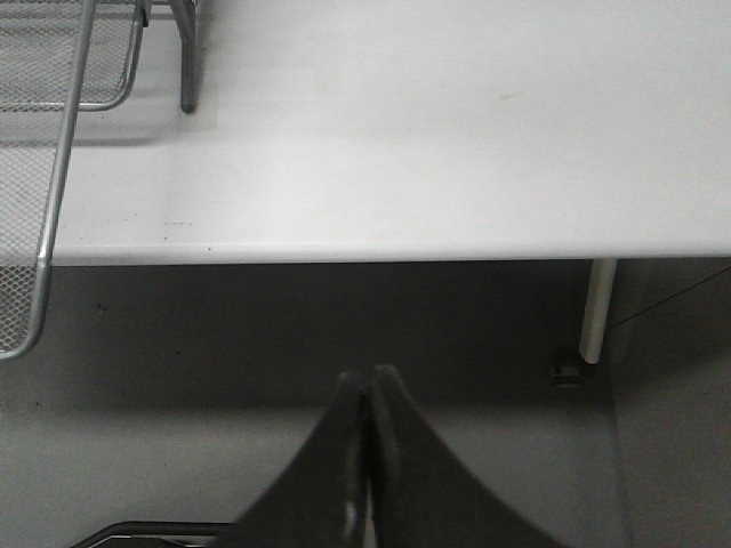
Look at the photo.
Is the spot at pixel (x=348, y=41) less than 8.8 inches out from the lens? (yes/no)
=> No
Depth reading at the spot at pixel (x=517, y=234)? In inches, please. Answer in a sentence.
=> The spot at pixel (x=517, y=234) sits 15.6 inches from the camera.
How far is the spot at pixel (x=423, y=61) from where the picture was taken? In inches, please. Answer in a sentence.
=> Along the camera's viewing axis, the spot at pixel (x=423, y=61) is 17.4 inches out.
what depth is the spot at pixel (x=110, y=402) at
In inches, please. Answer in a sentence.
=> Relative to the camera, the spot at pixel (x=110, y=402) sits at a depth of 43.0 inches.
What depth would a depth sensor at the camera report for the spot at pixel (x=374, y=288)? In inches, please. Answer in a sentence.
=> The camera is separated from the spot at pixel (x=374, y=288) by 45.9 inches.
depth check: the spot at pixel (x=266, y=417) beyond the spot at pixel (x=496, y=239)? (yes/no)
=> Yes
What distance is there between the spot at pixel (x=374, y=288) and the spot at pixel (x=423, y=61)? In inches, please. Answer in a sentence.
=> The distance from the spot at pixel (x=374, y=288) to the spot at pixel (x=423, y=61) is 29.7 inches.
